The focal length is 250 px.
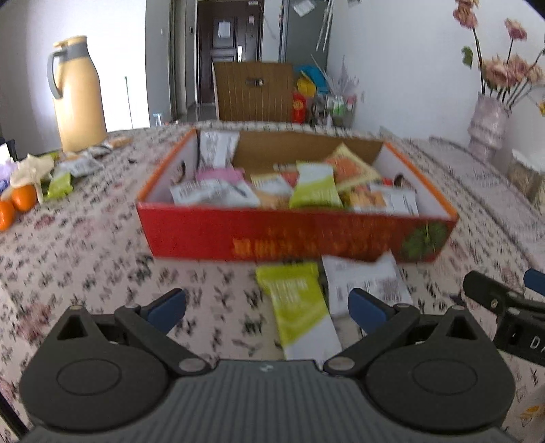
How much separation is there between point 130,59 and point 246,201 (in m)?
2.811

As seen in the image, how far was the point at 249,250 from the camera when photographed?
23.7 cm

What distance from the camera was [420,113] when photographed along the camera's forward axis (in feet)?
3.382

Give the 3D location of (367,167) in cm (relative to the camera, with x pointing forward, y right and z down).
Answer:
(34.8, 14.6, -8.9)

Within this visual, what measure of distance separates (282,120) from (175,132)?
727 mm

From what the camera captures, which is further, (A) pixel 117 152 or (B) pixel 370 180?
(A) pixel 117 152

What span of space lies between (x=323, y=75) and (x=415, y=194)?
8.141 feet

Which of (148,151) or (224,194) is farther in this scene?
(148,151)

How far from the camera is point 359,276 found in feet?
0.712

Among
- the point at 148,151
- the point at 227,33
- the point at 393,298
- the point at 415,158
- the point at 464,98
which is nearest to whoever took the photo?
the point at 393,298

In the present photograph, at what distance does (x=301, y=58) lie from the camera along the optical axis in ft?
8.143

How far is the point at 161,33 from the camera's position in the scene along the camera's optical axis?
2206mm

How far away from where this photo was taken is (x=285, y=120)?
3.873ft

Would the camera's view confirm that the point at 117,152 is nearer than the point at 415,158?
Yes

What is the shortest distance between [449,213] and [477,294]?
0.468ft

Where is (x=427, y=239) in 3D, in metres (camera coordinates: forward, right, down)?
(0.232, 0.169, 0.012)

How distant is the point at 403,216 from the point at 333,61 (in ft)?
9.102

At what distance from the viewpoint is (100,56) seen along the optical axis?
71.83 inches

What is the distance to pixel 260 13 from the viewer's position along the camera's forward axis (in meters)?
3.291

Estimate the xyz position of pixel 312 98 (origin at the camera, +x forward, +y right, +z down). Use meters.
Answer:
(2.193, 0.430, -1.239)

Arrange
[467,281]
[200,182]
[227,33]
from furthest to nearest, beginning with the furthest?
[227,33] > [200,182] > [467,281]

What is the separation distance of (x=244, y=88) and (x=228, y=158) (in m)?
0.854

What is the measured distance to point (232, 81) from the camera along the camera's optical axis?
1.023 m
